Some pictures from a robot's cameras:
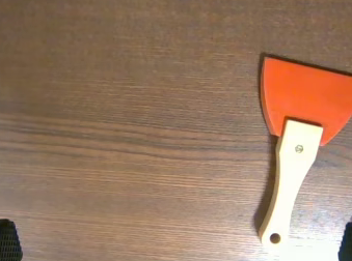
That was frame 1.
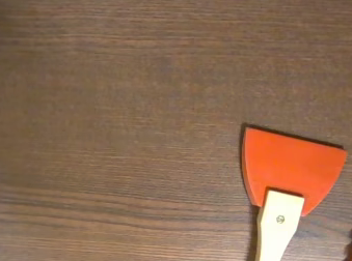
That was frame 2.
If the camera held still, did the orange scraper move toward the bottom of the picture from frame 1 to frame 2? Yes.
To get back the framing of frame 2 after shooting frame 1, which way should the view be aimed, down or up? Up.
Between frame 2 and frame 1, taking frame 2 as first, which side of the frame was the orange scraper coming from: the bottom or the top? The bottom.
